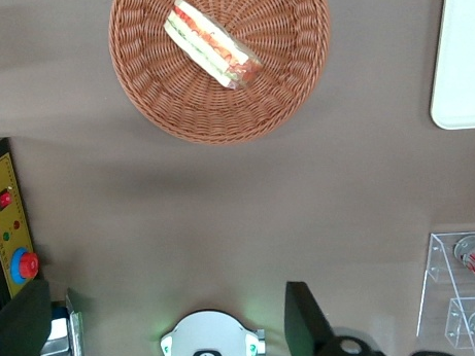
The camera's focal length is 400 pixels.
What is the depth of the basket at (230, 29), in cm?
52.7
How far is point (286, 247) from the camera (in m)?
0.70
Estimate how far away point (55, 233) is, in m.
0.71
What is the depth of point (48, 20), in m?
0.58
